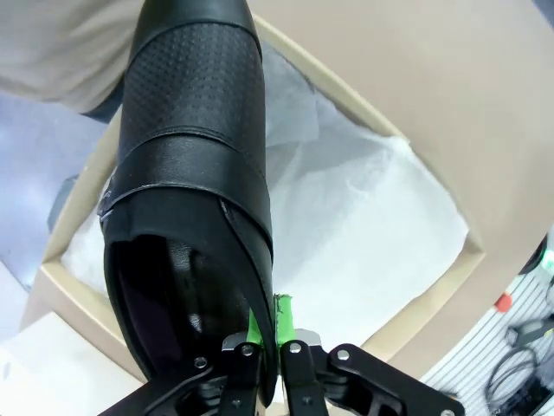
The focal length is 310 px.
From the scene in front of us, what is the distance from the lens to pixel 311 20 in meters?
0.33

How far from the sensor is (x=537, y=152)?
0.35m

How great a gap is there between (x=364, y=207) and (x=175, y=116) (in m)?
0.19

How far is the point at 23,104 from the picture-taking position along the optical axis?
1.30m

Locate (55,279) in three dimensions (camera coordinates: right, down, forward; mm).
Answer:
(-241, 69, 282)

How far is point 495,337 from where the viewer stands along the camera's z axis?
0.57 metres

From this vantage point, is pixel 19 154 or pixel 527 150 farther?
pixel 19 154

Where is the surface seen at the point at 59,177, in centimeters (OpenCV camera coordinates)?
(-114.7, -20.7, 138.7)

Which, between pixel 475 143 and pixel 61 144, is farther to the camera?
pixel 61 144

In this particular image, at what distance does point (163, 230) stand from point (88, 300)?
286 millimetres

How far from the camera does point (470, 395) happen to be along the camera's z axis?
0.61m

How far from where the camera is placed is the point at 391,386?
0.266ft

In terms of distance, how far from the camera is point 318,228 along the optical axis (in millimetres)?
259

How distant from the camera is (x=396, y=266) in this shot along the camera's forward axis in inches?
12.59

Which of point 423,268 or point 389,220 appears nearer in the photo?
point 389,220

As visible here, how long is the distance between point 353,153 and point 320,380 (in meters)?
0.21

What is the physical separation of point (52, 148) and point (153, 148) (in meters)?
1.73
